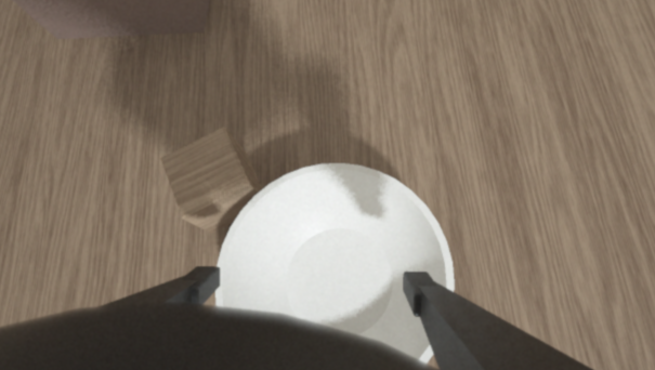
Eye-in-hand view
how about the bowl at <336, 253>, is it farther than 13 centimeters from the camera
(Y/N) Y
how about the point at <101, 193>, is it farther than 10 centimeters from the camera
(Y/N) Y
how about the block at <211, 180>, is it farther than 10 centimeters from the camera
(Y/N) Y
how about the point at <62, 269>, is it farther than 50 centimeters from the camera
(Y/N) N
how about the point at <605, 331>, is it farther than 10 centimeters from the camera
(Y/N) Y
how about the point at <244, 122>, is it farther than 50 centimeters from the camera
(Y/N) N
